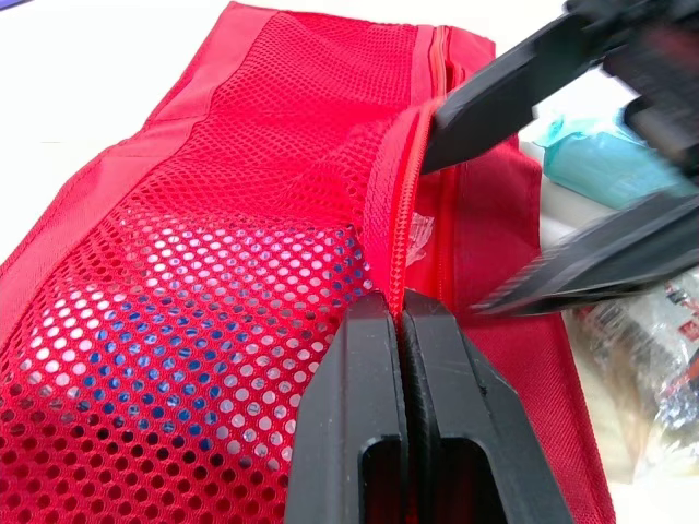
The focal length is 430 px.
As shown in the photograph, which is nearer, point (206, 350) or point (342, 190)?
point (206, 350)

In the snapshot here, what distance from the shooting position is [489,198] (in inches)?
7.01

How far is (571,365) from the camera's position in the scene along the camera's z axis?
0.13 meters

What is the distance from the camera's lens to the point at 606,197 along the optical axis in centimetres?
18.3

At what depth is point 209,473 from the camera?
0.09 metres

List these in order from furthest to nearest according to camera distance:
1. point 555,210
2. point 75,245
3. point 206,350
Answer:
point 555,210, point 75,245, point 206,350

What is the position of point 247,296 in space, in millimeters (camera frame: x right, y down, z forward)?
(-27, 9, 113)

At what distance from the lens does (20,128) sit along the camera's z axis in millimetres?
202

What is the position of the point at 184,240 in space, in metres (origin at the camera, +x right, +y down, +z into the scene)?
(-0.050, -0.007, 0.128)

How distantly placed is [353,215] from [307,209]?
0.058 feet

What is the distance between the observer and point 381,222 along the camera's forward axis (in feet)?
0.35

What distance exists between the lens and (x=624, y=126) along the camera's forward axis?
125 mm

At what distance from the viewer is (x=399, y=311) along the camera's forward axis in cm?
8.1

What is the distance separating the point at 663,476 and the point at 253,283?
0.384 feet

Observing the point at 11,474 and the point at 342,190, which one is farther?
the point at 342,190

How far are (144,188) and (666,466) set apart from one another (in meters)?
0.18

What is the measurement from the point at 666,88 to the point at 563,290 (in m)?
0.06
